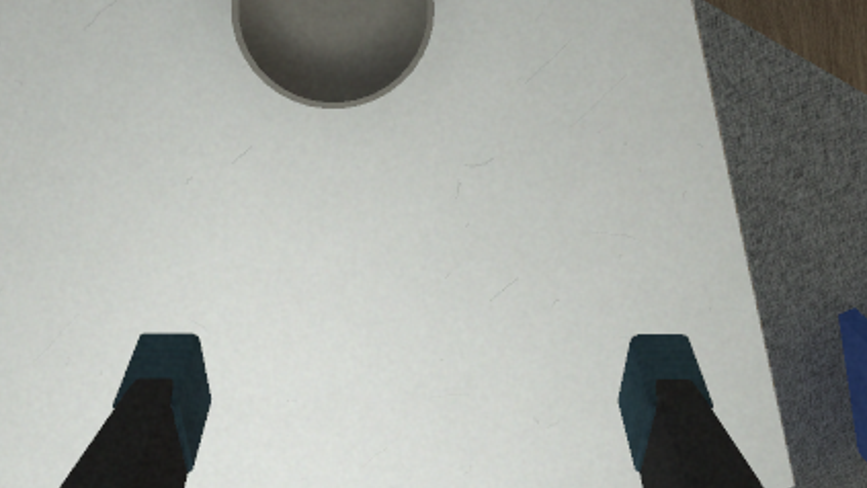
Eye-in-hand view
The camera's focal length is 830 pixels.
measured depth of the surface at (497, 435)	21 inches.
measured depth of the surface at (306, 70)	15 inches.
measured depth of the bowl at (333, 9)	15 inches.
